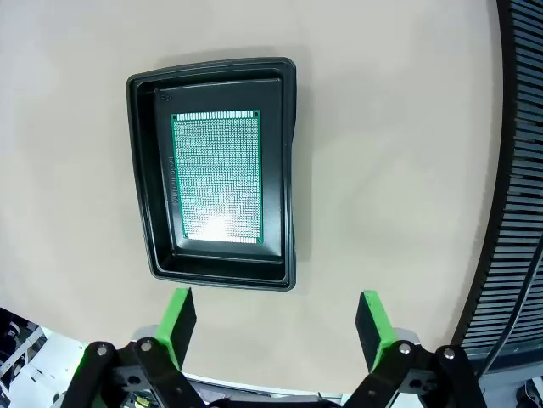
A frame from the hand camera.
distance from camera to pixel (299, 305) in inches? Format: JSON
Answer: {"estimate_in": 11.8}
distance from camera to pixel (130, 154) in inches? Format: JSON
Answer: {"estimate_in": 10.8}
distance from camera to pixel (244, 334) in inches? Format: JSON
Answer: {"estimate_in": 12.9}
